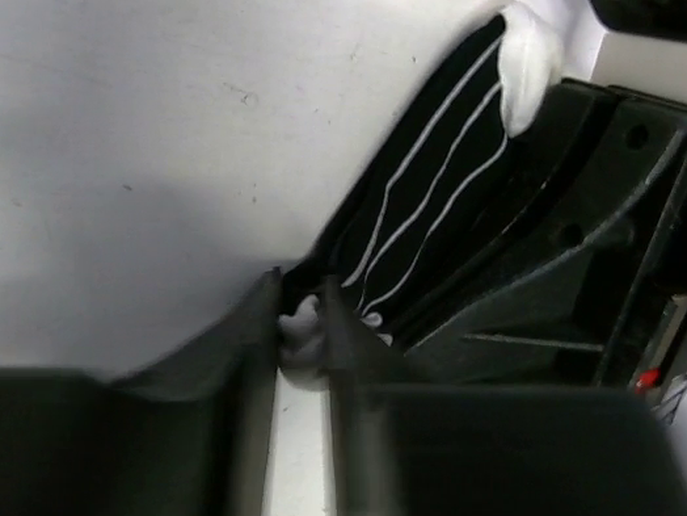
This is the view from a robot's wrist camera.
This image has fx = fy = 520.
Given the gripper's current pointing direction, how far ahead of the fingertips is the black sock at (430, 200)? 3.5cm.
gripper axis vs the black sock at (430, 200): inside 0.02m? No.
